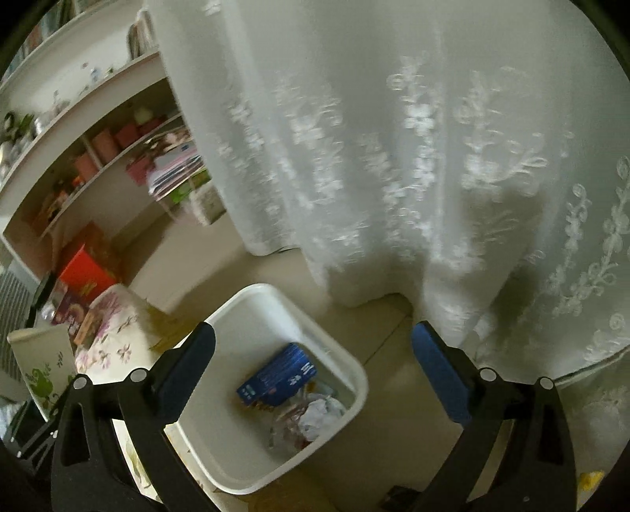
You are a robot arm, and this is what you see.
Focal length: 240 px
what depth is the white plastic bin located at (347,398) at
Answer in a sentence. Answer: The white plastic bin located at (347,398) has a depth from the camera of 40.5 cm.
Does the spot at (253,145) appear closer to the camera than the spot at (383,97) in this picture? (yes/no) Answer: no
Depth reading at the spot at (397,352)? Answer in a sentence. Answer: The camera sees the spot at (397,352) at a depth of 47.1 cm.
